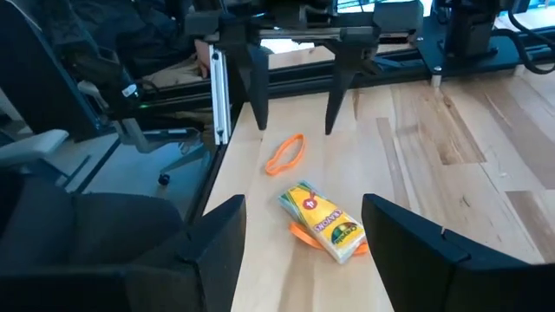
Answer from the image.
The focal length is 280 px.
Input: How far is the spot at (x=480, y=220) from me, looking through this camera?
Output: Its depth is about 253 millimeters.
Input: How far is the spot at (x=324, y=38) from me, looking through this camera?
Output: Its depth is about 218 millimeters.
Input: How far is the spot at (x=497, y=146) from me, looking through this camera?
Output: Its depth is about 309 millimeters.
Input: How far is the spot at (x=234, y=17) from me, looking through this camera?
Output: Its depth is about 225 millimeters.
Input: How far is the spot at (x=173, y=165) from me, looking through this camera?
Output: Its depth is about 1659 millimeters.
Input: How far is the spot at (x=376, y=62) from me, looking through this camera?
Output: Its depth is about 430 millimeters.
